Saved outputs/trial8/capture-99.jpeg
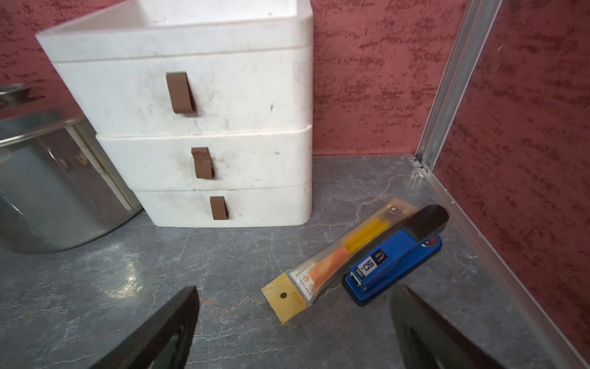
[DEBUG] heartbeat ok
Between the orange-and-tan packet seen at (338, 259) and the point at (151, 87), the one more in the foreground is the point at (151, 87).
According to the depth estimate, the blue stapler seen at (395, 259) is 23.4 cm from the camera.
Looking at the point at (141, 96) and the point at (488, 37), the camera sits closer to the point at (141, 96).
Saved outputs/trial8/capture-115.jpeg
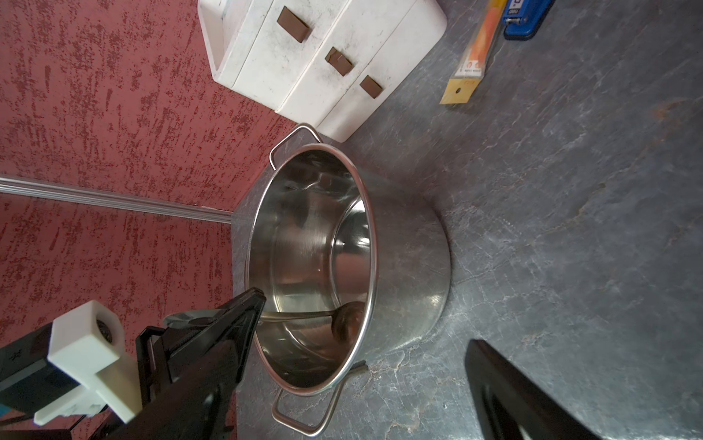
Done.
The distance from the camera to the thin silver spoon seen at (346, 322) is 40.8 cm.
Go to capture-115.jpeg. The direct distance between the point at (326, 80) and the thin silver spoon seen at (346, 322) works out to 36.6 cm.
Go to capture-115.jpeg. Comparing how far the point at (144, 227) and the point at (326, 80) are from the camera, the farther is the point at (144, 227).
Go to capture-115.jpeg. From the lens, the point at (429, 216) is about 31.1 cm away.
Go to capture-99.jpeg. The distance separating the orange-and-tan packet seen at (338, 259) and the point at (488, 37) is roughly 41.2 cm.
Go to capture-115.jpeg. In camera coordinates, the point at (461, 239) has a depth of 32.1 cm.
